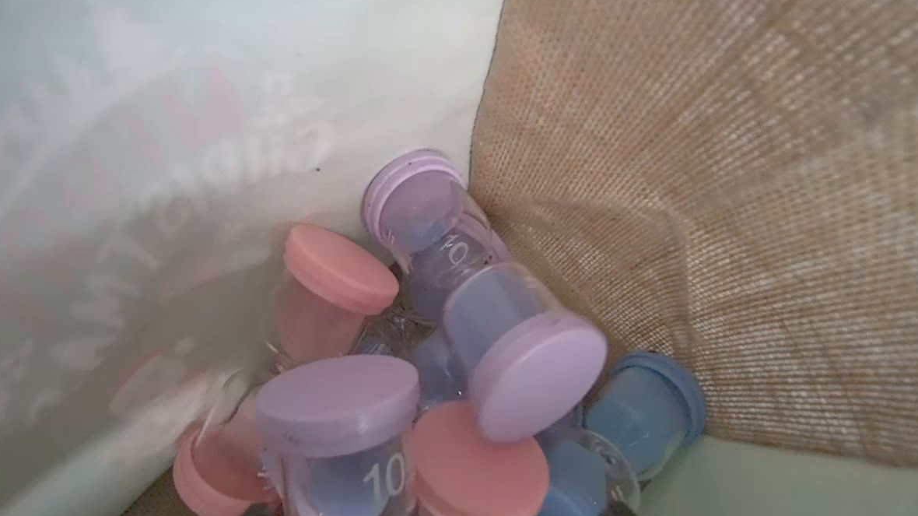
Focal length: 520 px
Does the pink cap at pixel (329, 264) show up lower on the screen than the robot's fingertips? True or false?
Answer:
False.
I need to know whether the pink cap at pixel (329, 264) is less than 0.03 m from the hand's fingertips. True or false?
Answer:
false
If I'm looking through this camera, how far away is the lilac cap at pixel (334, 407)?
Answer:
Somewhere near 0.133 m.
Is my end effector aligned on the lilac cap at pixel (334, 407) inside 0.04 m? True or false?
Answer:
true
